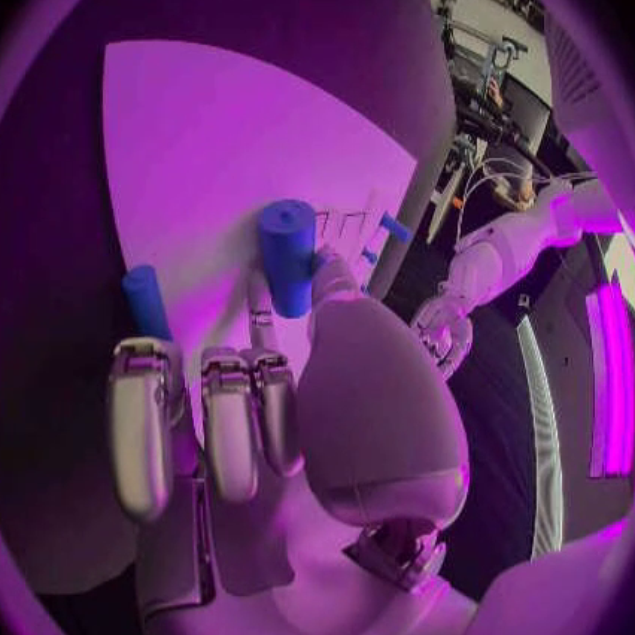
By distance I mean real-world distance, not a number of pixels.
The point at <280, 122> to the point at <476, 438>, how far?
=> Around 161.4 cm.
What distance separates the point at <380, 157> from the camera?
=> Around 18.7 cm.
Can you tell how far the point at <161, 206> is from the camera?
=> Around 6.4 cm.
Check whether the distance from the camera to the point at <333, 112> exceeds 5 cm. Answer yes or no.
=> Yes.
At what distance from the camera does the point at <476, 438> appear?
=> Around 101.8 cm.
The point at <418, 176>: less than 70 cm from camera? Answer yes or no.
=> Yes.
